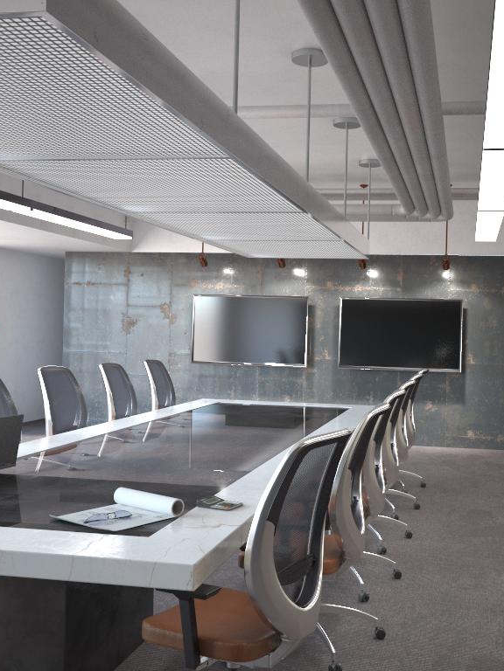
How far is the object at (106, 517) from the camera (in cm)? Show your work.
Endpoints: (84, 520), (130, 513)
Physical span: about 18.0 cm
Span in the image = sqrt((130 - 84)^2 + (520 - 513)^2) = 47 px
Focal length: about 780 px
Depth = focal length * physical span / span in the image = 780 * 18.0 / 47 = 298.7 cm
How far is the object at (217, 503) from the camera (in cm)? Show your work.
Endpoints: (198, 500), (240, 506)
Physical span: about 17.9 cm
Span in the image = sqrt((240 - 198)^2 + (506 - 500)^2) = 42 px
Depth = focal length * physical span / span in the image = 780 * 17.9 / 42 = 332.4 cm
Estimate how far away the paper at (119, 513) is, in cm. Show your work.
Endpoints: (52, 517), (184, 503)
Physical span: about 52.3 cm
Span in the image = sqrt((184 - 52)^2 + (517 - 503)^2) = 133 px
Depth = focal length * physical span / span in the image = 780 * 52.3 / 133 = 306.7 cm
